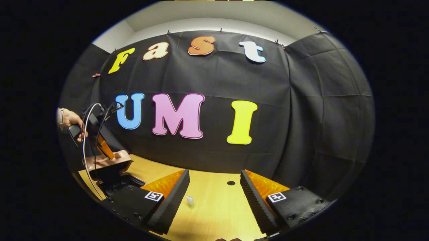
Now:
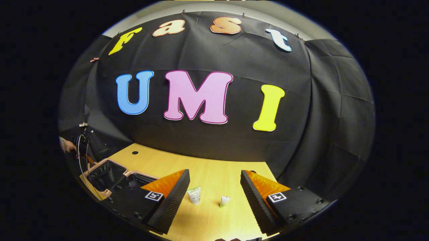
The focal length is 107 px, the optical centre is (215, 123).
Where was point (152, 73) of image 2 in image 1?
[143, 95]
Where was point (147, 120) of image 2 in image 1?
[141, 134]
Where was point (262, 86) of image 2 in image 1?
[233, 102]
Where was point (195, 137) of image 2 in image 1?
[178, 150]
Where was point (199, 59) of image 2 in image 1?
[178, 83]
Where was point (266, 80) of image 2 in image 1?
[237, 96]
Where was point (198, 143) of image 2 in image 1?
[181, 155]
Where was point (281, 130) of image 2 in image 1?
[258, 142]
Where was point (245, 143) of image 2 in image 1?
[223, 155]
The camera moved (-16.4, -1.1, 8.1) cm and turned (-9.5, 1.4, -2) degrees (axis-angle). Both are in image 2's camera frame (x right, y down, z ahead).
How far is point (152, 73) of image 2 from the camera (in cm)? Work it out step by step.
In image 1: (143, 95)
Lens distortion: too large to triangulate
Depth ≈ 50.4 cm
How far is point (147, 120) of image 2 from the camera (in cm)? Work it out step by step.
In image 1: (141, 134)
Lens distortion: too large to triangulate
Depth ≈ 61.4 cm
